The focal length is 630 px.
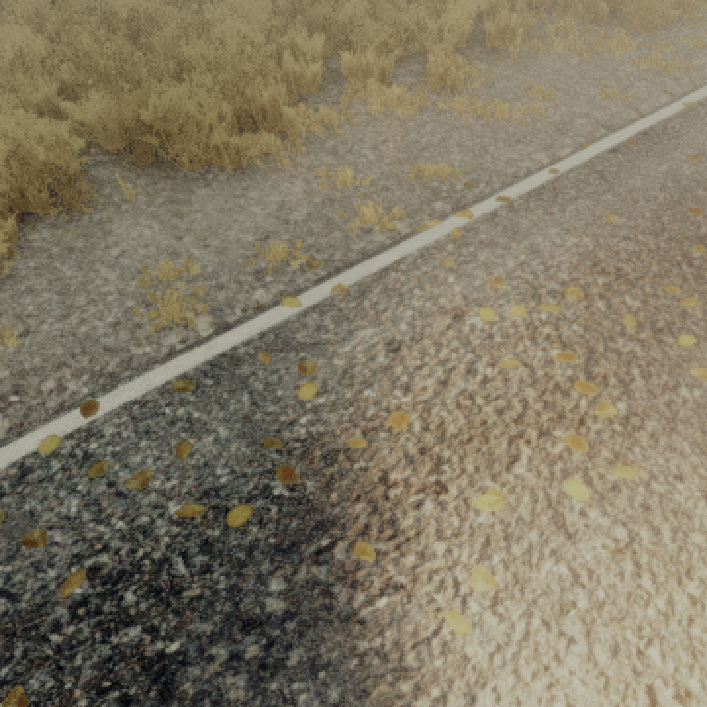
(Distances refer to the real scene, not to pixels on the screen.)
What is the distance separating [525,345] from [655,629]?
2.07 meters

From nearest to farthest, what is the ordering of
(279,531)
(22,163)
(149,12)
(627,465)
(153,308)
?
(279,531) → (627,465) → (153,308) → (22,163) → (149,12)

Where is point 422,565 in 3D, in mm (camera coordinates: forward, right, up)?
(3061, 353, -1088)

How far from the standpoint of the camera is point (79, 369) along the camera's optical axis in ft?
14.7

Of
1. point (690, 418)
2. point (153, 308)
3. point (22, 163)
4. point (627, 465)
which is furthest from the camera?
point (22, 163)

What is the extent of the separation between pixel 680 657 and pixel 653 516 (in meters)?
0.79

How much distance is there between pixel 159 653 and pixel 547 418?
2508 millimetres

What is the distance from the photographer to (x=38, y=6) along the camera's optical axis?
27.4 feet

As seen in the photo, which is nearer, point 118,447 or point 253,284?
point 118,447

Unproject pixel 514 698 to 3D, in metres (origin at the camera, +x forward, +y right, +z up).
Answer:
(2.55, 0.72, -1.54)

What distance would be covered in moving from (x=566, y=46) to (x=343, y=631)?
851 centimetres

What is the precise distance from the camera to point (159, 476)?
358cm

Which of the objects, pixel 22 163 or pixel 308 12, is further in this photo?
pixel 308 12

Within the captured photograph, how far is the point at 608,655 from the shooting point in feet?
8.77

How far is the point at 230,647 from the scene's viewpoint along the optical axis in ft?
9.18

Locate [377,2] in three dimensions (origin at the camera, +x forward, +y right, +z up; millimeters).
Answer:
(8373, 344, 4195)

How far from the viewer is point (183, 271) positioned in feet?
17.2

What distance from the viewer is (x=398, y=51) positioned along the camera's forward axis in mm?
8429

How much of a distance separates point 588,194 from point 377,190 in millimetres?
1953

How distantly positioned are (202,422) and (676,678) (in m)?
2.92

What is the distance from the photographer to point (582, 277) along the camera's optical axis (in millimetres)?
4859

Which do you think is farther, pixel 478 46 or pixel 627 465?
pixel 478 46

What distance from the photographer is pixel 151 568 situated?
3.13m
